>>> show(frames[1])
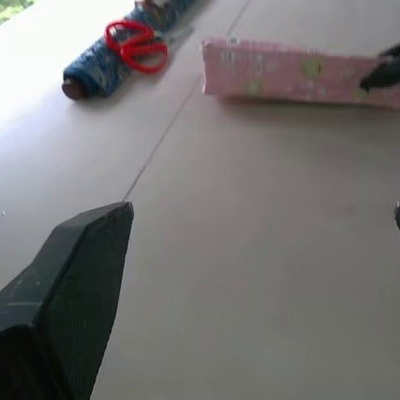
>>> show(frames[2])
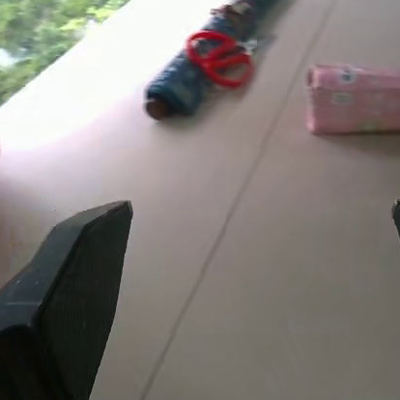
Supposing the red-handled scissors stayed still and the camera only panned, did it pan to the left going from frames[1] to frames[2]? yes
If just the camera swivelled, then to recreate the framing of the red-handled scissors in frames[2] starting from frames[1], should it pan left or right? left
